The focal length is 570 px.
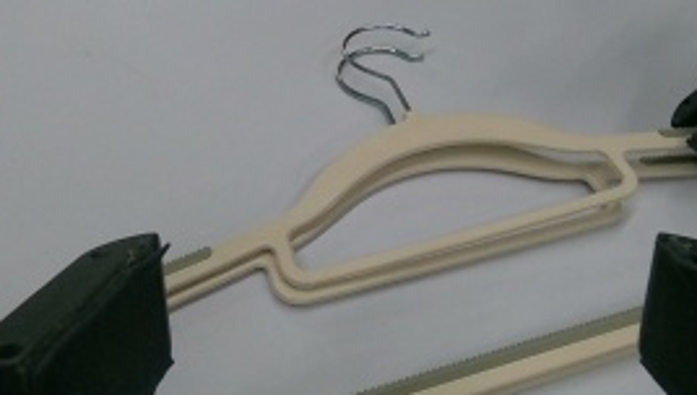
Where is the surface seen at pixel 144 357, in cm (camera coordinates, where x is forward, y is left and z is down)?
(8.5, 3.1, 2.4)

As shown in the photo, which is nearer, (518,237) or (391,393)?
(391,393)

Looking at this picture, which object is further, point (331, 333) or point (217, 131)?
point (217, 131)

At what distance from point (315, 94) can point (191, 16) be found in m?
0.11

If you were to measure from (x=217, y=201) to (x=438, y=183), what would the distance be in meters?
0.10

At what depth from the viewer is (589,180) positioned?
25.7 cm

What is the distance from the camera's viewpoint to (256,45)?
0.33 metres

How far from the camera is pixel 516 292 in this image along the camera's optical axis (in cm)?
22.1

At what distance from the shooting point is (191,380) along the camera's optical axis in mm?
193

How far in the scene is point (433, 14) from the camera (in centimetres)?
35.4

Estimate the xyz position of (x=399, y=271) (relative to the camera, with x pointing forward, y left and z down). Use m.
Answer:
(0.226, -0.020, 0.030)

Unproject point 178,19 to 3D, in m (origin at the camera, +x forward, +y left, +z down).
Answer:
(0.344, 0.102, -0.106)

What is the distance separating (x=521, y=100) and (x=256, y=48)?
0.15 metres

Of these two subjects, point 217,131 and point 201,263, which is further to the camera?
point 217,131

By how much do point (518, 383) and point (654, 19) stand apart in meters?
0.27

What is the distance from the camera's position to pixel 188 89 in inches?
11.80

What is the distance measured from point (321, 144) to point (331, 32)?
0.10m

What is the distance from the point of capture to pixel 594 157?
0.846ft

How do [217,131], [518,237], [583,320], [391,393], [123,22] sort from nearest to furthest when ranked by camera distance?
[391,393] → [583,320] → [518,237] → [217,131] → [123,22]

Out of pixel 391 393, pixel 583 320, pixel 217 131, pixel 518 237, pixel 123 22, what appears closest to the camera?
pixel 391 393

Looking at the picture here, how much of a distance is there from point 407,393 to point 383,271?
0.05 m

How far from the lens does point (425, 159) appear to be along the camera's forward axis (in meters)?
0.27

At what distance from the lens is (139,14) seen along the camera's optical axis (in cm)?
34.7
